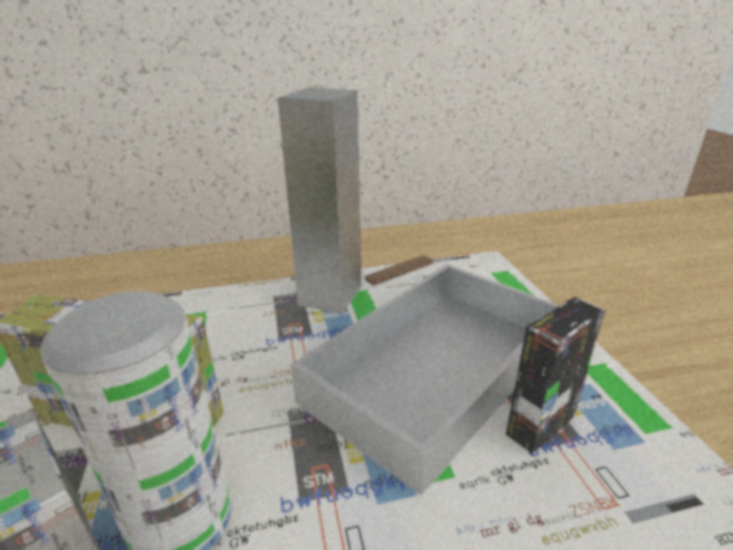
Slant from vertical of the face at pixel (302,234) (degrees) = 0
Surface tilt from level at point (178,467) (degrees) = 90
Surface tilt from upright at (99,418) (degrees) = 0
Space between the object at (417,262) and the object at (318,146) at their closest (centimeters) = 1.0
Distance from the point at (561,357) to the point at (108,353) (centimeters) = 22.0
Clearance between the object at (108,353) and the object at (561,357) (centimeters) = 17.2
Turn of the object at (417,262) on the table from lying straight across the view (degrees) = 35
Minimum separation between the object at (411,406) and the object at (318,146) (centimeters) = 5.1
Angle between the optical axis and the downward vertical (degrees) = 60
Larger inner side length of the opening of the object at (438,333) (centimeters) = 17.9
